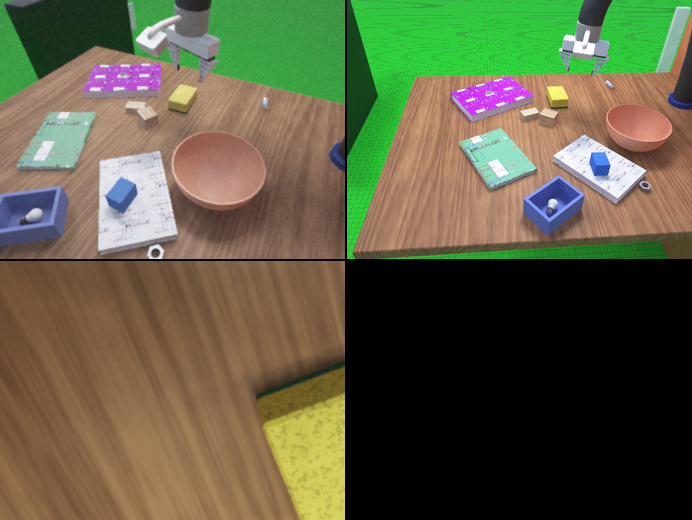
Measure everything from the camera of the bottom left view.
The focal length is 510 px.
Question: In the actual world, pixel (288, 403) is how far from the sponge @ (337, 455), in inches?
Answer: 1.4 inches.

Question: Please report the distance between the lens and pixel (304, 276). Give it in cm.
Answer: 24.5 centimetres.

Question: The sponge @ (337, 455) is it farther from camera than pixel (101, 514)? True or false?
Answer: False.

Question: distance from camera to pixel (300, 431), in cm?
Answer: 23.6 centimetres.

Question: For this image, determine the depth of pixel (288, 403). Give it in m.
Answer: 0.245 metres.

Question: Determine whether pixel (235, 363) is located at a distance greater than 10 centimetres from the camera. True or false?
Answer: True.

